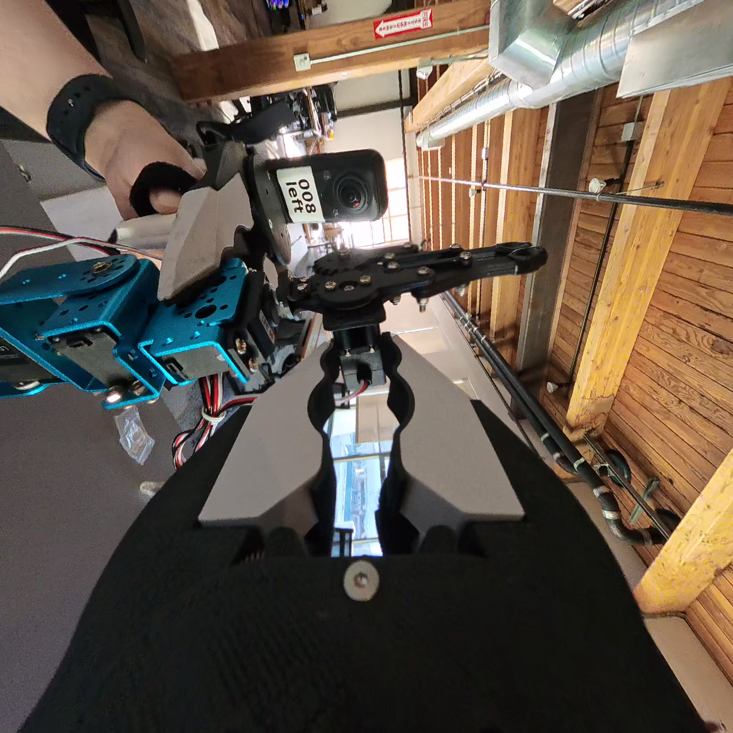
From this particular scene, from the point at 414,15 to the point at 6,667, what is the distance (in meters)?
3.73

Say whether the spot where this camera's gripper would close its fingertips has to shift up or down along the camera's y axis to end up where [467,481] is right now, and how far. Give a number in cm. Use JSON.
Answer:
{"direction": "down", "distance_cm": 4.0}

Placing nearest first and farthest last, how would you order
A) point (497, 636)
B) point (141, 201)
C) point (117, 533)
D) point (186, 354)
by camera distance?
point (497, 636) < point (186, 354) < point (141, 201) < point (117, 533)

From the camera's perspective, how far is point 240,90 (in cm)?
260.2

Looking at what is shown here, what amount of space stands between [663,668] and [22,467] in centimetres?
48.9

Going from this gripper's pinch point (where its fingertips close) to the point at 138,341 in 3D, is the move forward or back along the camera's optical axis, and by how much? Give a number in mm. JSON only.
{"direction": "back", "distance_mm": 36}

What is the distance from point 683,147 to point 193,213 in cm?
279.4

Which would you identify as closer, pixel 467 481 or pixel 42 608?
pixel 467 481

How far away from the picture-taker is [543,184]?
2.83m

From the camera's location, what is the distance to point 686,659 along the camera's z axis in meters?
2.19

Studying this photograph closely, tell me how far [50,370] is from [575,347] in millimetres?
3928

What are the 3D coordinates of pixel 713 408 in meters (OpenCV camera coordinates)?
(2.190, 0.266, 1.940)

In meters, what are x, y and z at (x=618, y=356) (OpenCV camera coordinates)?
(2.091, -0.081, 2.554)

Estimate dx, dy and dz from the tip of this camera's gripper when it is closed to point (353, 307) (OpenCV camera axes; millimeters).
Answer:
(-3, -10, -34)

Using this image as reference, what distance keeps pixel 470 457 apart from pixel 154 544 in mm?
70

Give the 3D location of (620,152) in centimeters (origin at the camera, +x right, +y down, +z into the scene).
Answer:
(196.1, -165.4, 237.7)

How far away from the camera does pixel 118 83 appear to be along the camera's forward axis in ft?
6.34

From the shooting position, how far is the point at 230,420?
0.290ft

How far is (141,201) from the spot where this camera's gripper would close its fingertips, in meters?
0.14

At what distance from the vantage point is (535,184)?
3.64 m

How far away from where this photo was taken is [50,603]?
1.076ft

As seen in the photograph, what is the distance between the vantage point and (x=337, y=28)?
2410 millimetres

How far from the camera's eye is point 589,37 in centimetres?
167.7

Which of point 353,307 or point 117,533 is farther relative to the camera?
point 117,533

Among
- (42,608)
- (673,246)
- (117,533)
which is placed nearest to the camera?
(42,608)

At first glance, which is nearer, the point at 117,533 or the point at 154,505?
the point at 154,505

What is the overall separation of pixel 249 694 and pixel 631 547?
4020 millimetres
